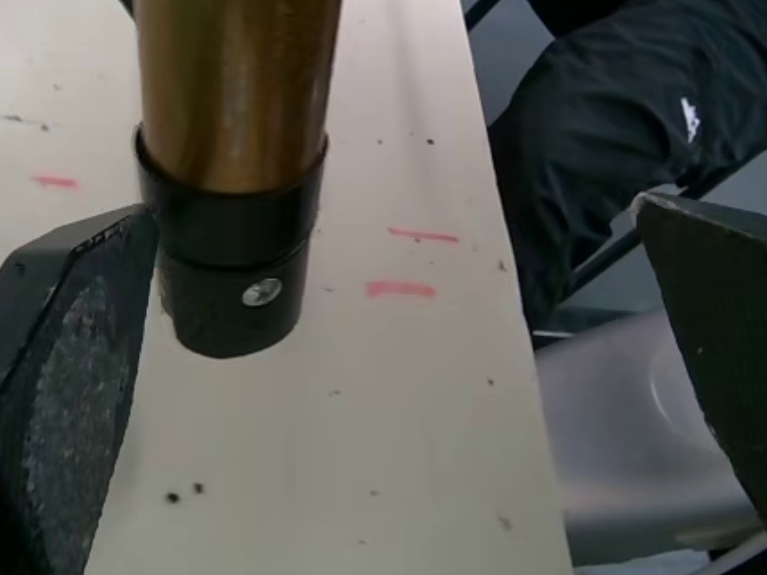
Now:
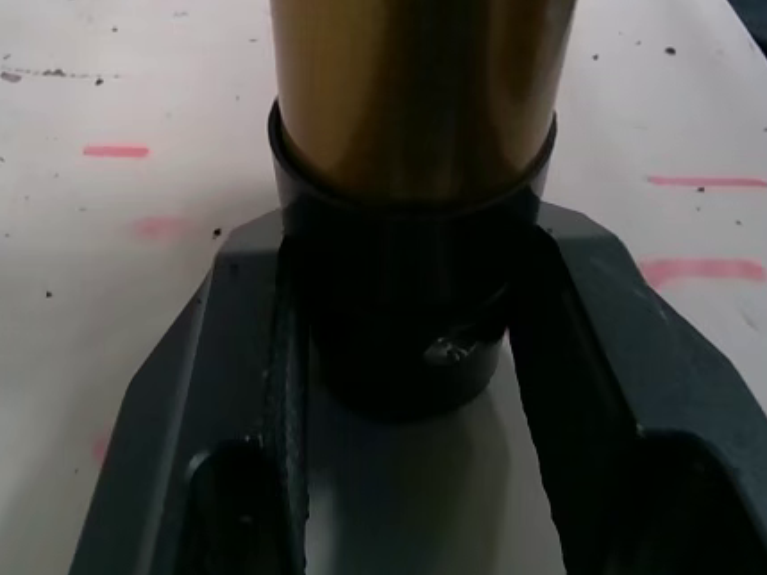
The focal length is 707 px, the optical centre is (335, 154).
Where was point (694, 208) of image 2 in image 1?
[409, 251]
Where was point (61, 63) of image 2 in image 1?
[18, 111]
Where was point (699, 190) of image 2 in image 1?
[416, 240]
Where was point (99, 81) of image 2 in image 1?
[44, 127]
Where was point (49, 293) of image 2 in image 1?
hidden
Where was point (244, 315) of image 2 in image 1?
on the gripper
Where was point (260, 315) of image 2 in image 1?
on the gripper
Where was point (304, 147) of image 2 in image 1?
on the gripper
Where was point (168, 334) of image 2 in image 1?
on the gripper
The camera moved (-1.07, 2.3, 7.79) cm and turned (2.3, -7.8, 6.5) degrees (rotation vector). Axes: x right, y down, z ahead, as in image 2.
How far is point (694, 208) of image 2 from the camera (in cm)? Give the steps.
Match in image 1: (409, 251)
Lens distortion: small
Without the rotation = (409, 251) rotated by (-2.3, 7.8, -6.5) degrees = (522, 268)
Parallax in x = 522 − 694 = -172 px
Pixels from centre = 522 − 335 = 187 px
Depth = (focal length × move right − pixels from centre × move ahead) ÷ parallax = (707 × (-1.07) − 187 × 7.79) ÷ (-172) = (-756.49 − 1456.73) ÷ (-172) = -2213.22 ÷ (-172) = 12.9 cm
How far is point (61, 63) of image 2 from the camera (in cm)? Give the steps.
Match in image 1: (18, 111)
Lens distortion: small
Without the rotation = (18, 111) rotated by (-2.3, 7.8, -6.5) degrees = (127, 170)
Parallax in y = 170 − 63 = 107 px
Pixels from centre = 170 − 154 = 16 px
Depth = (focal length × move down − pixels from centre × move ahead) ÷ parallax = (707 × 2.3 − 16 × 7.79) ÷ 107 = (1626.1 − 124.64) ÷ 107 = 1501.46 ÷ 107 = 14.0 cm
